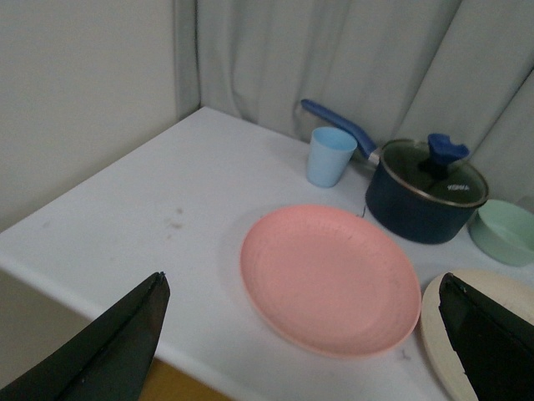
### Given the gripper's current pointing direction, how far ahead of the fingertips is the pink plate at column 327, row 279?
The pink plate is 244 mm ahead.

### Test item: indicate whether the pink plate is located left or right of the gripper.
It's right for the pink plate.

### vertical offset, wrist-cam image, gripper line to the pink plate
Go 225 mm down.

